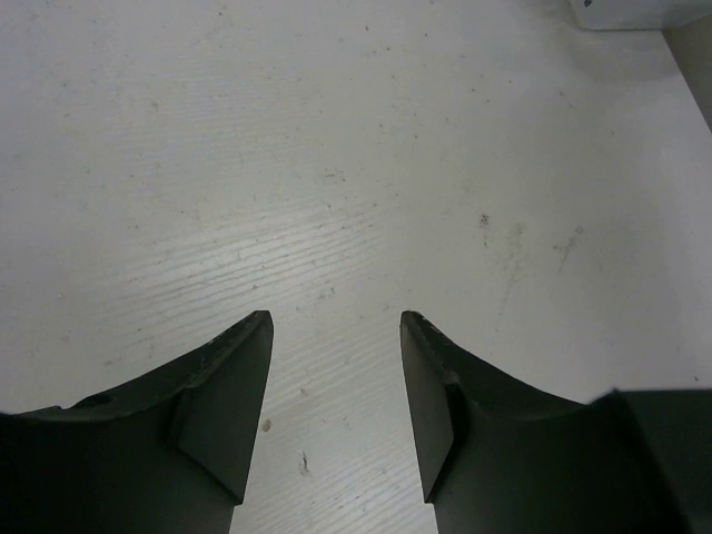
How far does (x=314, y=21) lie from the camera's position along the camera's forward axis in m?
0.289

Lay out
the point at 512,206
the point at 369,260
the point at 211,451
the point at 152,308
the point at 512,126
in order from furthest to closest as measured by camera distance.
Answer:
1. the point at 512,126
2. the point at 512,206
3. the point at 369,260
4. the point at 152,308
5. the point at 211,451

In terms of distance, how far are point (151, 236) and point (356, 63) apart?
181 mm

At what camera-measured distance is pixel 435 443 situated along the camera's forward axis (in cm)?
9.3

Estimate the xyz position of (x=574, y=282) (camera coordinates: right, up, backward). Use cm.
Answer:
(17.4, -0.7, -33.1)

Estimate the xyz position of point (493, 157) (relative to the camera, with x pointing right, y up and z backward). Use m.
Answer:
(0.110, 0.088, -0.327)

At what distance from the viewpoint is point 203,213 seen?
0.227 metres

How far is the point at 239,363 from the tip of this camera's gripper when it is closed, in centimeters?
4.5

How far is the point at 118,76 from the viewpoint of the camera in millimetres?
226

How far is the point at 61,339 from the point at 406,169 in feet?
0.710

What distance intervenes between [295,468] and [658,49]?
22.56 inches

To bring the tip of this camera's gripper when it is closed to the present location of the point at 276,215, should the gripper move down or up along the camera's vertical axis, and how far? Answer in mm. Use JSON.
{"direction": "up", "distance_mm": 49}

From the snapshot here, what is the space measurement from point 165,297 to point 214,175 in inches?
2.81

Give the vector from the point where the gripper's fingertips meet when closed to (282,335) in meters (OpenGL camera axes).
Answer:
(-0.030, -0.016, -0.079)

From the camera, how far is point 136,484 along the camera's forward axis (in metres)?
0.060

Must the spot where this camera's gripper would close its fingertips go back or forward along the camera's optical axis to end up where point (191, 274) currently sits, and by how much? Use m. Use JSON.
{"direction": "forward", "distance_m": 0.068}

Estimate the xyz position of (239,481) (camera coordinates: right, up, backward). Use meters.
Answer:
(-0.028, -0.054, -0.112)

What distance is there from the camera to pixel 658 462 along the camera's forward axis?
0.031m

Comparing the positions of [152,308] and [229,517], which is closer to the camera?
[229,517]

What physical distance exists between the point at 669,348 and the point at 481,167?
225mm

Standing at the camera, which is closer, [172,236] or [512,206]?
[172,236]

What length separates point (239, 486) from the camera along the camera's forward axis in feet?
0.367

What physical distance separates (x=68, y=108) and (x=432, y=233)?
0.214 m

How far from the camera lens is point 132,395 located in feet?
0.256

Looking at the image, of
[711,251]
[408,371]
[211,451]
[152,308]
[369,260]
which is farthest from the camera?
[711,251]

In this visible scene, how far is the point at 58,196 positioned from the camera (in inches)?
7.91

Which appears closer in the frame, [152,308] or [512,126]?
[152,308]
